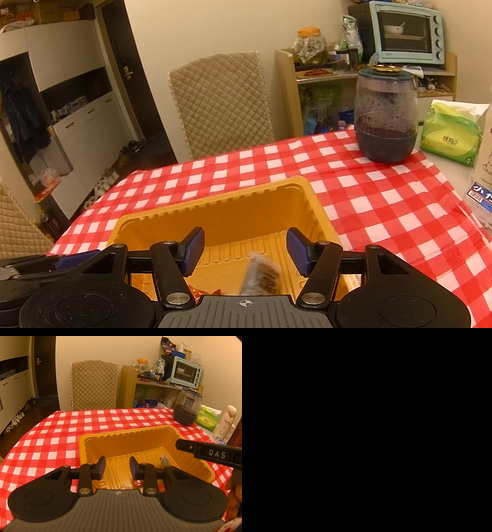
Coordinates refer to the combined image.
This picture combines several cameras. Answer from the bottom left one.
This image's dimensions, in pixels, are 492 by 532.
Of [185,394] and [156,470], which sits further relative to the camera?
[185,394]

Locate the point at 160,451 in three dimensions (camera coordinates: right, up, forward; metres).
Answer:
(0.128, -0.063, 0.321)

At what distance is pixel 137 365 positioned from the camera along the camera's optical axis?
98.8 centimetres

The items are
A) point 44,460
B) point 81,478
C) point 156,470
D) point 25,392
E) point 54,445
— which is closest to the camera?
point 81,478

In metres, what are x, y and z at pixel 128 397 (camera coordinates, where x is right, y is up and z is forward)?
(0.099, 0.316, 1.030)

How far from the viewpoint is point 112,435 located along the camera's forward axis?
271 mm

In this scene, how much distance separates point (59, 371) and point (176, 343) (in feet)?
4.801

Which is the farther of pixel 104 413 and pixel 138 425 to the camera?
pixel 104 413

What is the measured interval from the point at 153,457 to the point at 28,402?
9.328 feet

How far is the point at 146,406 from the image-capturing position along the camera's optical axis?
1137mm

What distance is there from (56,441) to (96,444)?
14.8cm

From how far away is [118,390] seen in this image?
1.242 metres

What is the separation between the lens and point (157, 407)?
1.168 m

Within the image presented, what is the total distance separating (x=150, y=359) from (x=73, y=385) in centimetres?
90.8

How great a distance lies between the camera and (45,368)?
204.2cm

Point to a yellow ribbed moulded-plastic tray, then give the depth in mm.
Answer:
(105, 441), 271 mm

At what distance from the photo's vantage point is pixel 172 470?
83 mm

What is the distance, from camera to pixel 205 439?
385mm
